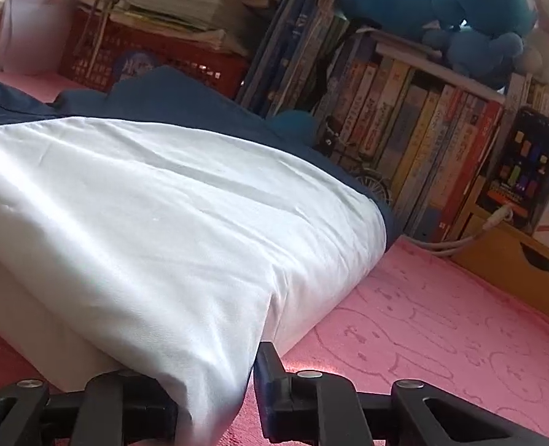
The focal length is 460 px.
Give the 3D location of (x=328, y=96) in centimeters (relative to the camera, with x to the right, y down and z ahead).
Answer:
(7.9, -17.9, 63.6)

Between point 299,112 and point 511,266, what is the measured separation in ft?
1.16

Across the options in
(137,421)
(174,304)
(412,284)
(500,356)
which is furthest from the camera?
(412,284)

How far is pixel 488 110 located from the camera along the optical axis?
1.842ft

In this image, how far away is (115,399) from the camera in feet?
0.26

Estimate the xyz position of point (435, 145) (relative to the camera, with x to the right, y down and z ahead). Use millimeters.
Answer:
(228, -110, 617)

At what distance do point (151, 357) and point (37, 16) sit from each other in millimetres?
785

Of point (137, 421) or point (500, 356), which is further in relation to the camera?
point (500, 356)

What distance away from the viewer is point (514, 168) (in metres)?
0.58

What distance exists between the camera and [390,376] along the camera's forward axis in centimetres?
25.5

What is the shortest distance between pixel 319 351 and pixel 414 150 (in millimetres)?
460

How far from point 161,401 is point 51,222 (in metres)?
0.06

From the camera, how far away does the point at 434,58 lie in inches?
23.71

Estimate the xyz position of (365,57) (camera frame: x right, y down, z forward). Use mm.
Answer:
(135, -238, 627)

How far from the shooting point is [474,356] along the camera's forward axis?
0.34m

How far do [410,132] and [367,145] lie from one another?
6.6cm

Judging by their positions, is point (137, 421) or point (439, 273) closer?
point (137, 421)

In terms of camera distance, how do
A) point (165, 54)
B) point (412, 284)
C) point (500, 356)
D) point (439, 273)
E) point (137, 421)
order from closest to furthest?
point (137, 421) → point (500, 356) → point (412, 284) → point (439, 273) → point (165, 54)

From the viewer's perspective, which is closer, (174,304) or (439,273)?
(174,304)

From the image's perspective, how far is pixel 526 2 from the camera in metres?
0.53

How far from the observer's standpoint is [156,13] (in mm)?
627

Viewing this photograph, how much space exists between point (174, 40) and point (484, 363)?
1.967 ft

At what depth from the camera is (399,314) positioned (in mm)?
350
